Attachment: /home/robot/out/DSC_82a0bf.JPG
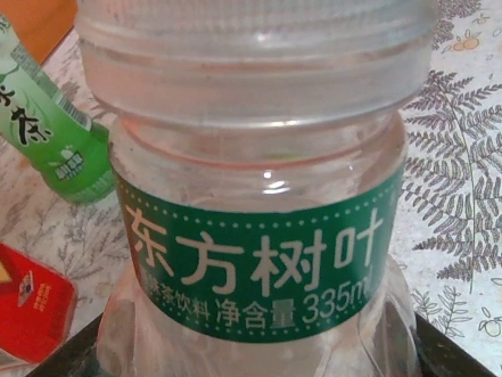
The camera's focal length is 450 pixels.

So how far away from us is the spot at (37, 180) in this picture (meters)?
0.429
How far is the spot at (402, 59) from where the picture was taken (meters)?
0.066
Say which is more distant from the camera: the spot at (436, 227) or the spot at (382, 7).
spot at (436, 227)
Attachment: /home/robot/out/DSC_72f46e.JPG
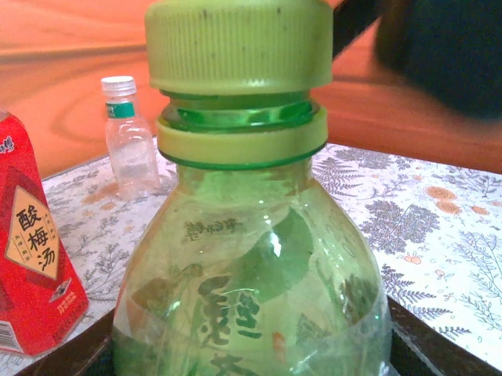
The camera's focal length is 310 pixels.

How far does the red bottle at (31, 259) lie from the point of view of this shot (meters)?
0.201
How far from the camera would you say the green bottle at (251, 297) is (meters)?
0.056
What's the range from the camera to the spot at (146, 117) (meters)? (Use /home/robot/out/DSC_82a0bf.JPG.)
0.066
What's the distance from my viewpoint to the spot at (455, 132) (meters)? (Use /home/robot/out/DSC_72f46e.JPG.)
0.555
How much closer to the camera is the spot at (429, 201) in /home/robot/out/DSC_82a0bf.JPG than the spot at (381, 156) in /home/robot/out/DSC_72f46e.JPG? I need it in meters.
0.327
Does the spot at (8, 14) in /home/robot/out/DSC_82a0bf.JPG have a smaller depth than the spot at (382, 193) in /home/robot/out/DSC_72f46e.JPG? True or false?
false
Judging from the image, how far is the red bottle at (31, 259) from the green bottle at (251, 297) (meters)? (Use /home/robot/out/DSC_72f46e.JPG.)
0.208
